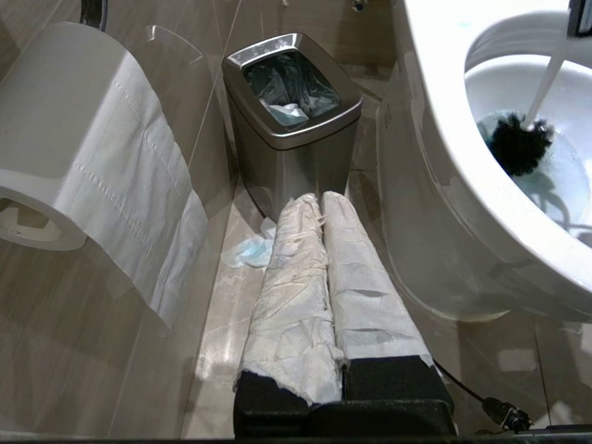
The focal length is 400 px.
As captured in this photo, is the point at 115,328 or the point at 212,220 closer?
the point at 115,328

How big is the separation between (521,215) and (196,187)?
46.5cm

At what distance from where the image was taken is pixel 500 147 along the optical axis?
0.633 m

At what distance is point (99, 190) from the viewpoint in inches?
7.77

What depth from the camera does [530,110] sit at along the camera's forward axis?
0.615 metres

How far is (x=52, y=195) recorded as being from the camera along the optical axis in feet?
0.552

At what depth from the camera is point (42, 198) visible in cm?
16.5

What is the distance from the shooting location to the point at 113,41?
210 mm

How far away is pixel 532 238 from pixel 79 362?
1.439 ft

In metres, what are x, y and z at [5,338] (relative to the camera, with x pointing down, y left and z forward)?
(0.082, 0.204, 0.265)

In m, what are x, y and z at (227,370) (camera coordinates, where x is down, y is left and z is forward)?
(0.270, 0.125, 0.711)

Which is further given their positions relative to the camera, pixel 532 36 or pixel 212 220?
pixel 212 220

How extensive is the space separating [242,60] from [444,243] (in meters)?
0.449

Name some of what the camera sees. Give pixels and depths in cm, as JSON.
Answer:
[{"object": "bowl", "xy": [440, 124], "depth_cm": 45.5}, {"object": "cleaner", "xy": [520, 147], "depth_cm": 62.7}, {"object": "toilet paper roll", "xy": [57, 141], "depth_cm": 17.8}]

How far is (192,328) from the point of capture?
26.86 inches

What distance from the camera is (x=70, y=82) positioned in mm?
192

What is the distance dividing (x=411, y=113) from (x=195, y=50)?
1.063 ft

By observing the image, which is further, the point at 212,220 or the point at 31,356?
the point at 212,220
